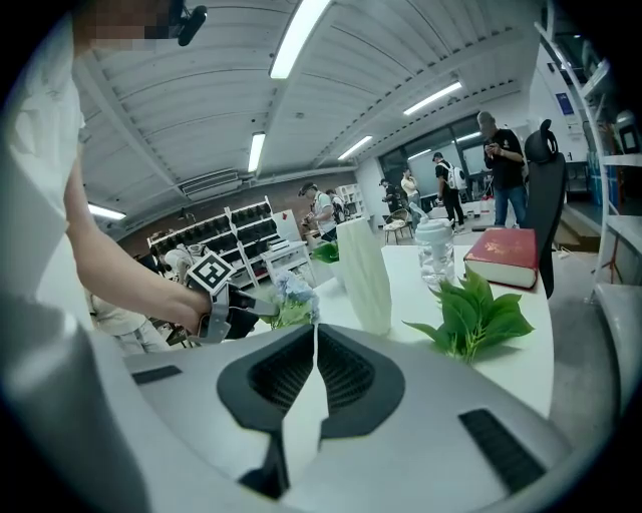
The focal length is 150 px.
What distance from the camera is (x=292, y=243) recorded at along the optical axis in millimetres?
2196

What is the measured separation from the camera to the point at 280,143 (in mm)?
2879

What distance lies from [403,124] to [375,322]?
5147 mm

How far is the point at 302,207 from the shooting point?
13.792 feet

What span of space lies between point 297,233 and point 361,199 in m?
2.638

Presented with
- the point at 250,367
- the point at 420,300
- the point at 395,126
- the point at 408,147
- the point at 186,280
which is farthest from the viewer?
the point at 408,147

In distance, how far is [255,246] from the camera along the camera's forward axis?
3.584m

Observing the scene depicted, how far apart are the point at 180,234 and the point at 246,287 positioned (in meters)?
2.051

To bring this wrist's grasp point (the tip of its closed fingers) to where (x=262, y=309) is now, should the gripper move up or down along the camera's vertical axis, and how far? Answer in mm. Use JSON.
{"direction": "down", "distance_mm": 63}

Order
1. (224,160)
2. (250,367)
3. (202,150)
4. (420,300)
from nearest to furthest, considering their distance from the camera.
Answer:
(250,367), (420,300), (202,150), (224,160)

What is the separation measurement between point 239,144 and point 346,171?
365.6 cm

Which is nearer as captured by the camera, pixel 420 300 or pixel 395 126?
pixel 420 300

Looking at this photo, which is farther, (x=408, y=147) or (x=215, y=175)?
(x=408, y=147)

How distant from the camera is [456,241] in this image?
6.552 ft

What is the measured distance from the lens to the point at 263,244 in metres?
3.638

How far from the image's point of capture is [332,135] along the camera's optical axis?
10.440 feet

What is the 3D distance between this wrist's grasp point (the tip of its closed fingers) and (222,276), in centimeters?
22.5

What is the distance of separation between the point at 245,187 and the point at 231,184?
16.51 inches

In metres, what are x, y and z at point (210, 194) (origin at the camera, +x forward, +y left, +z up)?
(3.197, 2.749, 1.458)

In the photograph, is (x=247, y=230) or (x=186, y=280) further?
(x=247, y=230)

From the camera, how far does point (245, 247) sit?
347.9 centimetres

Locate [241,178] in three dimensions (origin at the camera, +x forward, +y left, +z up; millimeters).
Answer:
(3360, 1971, 1868)

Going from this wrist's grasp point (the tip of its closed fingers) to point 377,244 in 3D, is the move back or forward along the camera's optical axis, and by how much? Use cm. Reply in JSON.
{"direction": "forward", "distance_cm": 11.4}

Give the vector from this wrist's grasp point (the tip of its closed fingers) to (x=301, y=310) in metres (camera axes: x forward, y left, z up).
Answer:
(0.223, 0.034, -0.077)

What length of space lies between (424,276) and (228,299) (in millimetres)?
447

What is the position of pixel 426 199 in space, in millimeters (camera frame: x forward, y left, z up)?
(3857, -3222, 1587)

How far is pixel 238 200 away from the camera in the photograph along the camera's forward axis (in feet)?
11.602
